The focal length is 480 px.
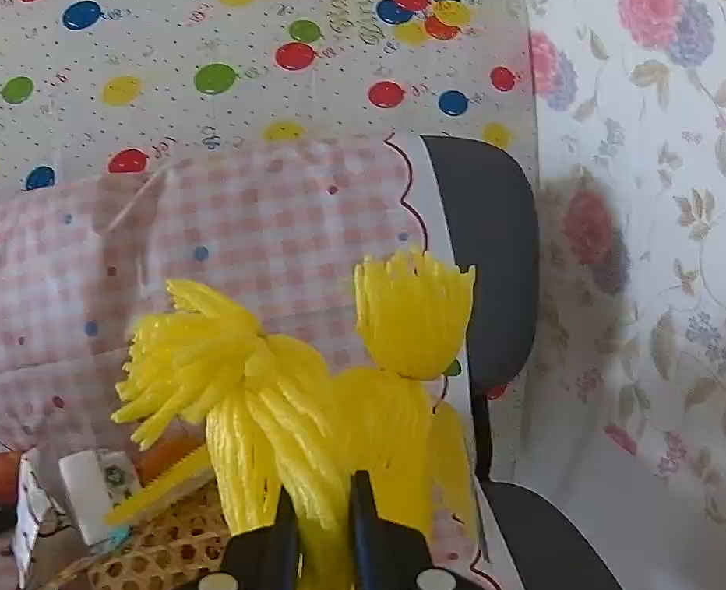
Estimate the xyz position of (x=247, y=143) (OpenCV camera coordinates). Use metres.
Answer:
(-0.141, -0.196, 0.578)

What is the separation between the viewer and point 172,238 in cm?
44.4

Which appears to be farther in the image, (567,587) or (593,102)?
(593,102)

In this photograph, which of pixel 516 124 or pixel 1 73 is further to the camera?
pixel 516 124

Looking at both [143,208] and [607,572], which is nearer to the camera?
[607,572]

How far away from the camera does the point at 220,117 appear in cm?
56.1

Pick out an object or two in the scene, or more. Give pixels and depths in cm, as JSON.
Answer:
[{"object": "balloon-print sheet", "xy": [165, 8], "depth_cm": 50.8}]

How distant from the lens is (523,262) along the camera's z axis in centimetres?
46.5

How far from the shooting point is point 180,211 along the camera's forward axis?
0.448 metres

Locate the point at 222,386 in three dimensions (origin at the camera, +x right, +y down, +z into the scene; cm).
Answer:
(-3.6, 2.3, 11.9)

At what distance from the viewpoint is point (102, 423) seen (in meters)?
0.441

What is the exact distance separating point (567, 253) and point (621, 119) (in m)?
0.228

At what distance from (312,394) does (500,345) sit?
38.6 centimetres

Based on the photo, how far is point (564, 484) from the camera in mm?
704

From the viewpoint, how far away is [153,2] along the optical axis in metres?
0.501

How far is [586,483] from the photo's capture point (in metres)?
0.647

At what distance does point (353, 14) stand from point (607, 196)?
0.410 meters

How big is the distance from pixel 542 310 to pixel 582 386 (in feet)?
0.488
